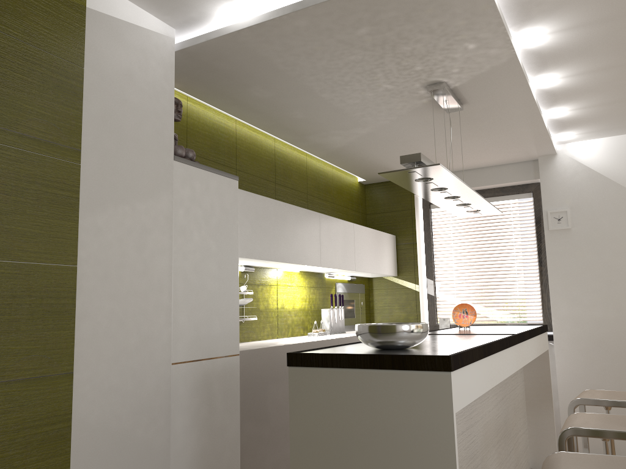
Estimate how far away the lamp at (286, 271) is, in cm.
444.6
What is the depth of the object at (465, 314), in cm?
407.6
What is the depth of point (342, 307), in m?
4.912
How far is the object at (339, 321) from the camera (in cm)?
482.4
